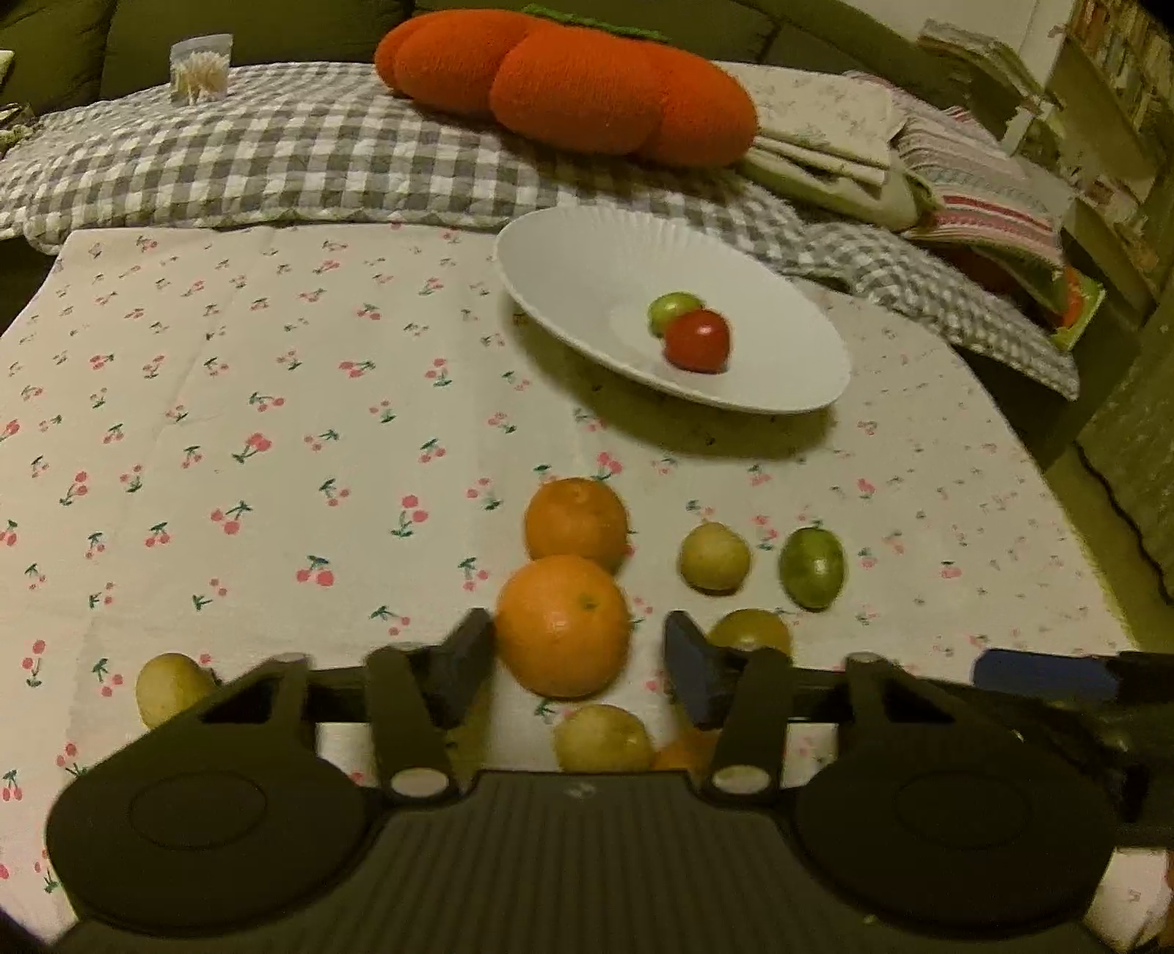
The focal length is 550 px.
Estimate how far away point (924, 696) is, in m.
0.07
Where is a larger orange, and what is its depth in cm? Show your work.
Pixel: (564, 624)
Edges: (563, 555), (563, 698)
Span in pixels = 698 - 555 = 143 px
Actual span ≈ 4.2 cm
Depth = focal length * actual span / span in pixels = 550 * 4.2 / 143 = 16.2 cm
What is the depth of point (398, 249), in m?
0.32
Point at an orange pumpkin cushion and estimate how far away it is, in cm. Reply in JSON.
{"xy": [569, 87], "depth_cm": 30.7}
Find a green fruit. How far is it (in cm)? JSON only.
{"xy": [813, 555], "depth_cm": 20.6}
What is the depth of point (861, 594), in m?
0.22
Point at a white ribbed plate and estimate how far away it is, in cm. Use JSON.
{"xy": [585, 269], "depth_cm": 31.9}
